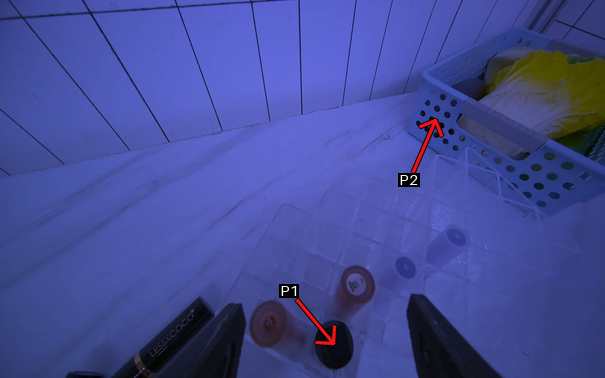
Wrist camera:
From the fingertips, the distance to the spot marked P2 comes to 27.6 cm.
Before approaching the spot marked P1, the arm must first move 1.0 cm right and 2.2 cm down.
